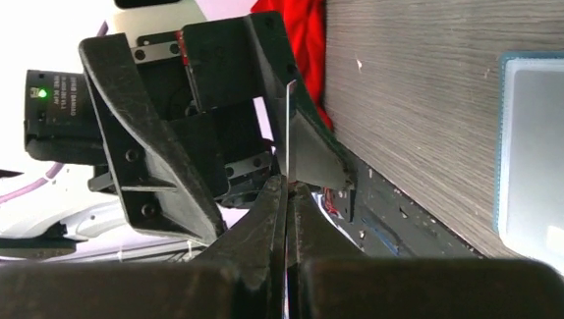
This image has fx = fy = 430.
- Camera distance of the point at (311, 280)?
- The point at (311, 280) is at a depth of 0.036 m.
- Estimate the camera's range to the point at (260, 26).
- The camera's distance to the point at (260, 26) comes out to 0.244 m.
- How distant is the point at (260, 26) from the point at (152, 228)?
- Straight-line distance, the point at (152, 228) to the point at (260, 26): 0.126 m.
- The point at (1, 108) and the point at (152, 228): which is further from the camera?
- From the camera's viewpoint, the farther of the point at (1, 108) and the point at (152, 228) is the point at (1, 108).
- How far from the camera would you say the point at (475, 211) is?
- The distance from the camera to the point at (475, 211) is 0.272 m.
- What is the distance between the camera and the point at (207, 161)?
- The range from the camera to the point at (207, 161) is 0.241 m.
- How far does the point at (435, 195) lie from the point of view of this shot?
- In this image, the depth of the point at (435, 195) is roughly 0.315 m.
